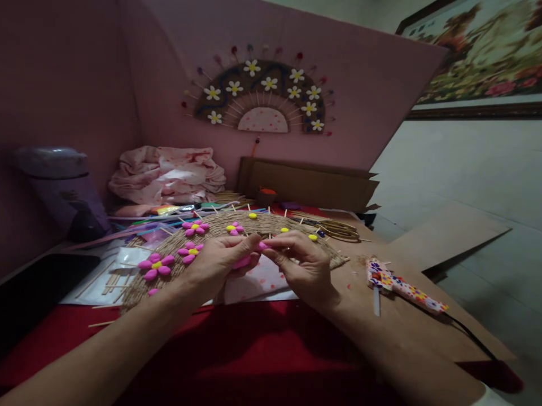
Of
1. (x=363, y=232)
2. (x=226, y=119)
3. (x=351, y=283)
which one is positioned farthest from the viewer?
(x=363, y=232)

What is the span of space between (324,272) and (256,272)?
12.3 centimetres

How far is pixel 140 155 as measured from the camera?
408 mm

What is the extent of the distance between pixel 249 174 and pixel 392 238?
4.834 ft

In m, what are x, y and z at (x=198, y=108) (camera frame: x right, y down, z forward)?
(-0.193, -0.335, 0.455)

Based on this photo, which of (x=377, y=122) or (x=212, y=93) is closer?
(x=212, y=93)

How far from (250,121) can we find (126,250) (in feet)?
1.666

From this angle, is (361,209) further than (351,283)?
Yes

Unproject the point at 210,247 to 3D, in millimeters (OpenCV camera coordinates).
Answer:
(-77, 76, 217)

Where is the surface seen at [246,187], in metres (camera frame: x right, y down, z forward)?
(-0.089, -0.073, 0.631)

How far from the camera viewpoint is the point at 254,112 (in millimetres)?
483

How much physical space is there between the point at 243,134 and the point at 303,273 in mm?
513

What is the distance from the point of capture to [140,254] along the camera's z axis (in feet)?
0.974

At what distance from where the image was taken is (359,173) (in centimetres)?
67.2

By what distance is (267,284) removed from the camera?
28.7cm

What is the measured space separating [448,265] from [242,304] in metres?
1.521

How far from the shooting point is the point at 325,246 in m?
0.400

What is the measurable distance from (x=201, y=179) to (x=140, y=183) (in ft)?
0.493

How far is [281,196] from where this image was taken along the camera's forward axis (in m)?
0.651

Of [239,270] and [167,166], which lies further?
[167,166]

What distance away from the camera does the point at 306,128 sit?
0.543 m

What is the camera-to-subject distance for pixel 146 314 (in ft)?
0.515

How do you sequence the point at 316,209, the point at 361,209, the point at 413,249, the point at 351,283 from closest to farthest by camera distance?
the point at 351,283, the point at 316,209, the point at 361,209, the point at 413,249
